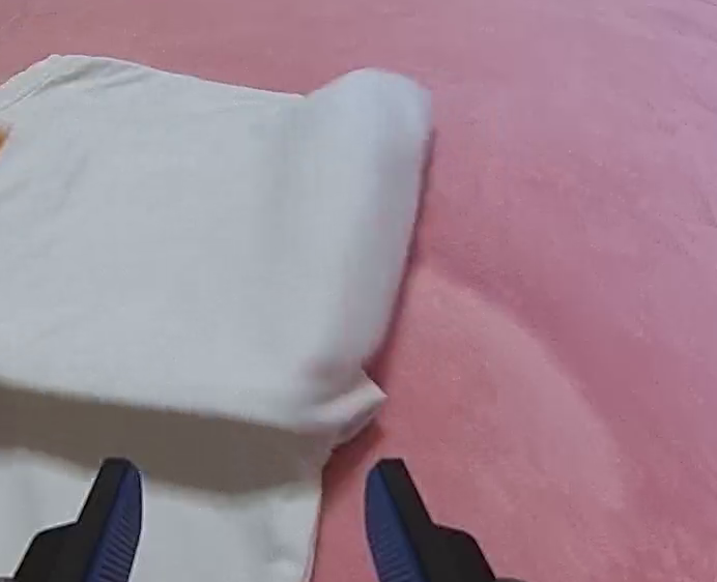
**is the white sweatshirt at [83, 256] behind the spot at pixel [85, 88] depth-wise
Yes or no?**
No

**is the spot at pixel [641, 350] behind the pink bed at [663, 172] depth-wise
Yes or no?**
No

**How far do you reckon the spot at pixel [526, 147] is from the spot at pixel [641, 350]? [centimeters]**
Somewhere around 11.3 centimeters.

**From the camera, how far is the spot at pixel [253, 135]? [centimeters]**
Looks like 28.7 centimeters.

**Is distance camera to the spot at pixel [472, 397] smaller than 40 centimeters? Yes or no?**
Yes

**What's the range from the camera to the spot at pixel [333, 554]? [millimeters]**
Maybe 170 millimeters.

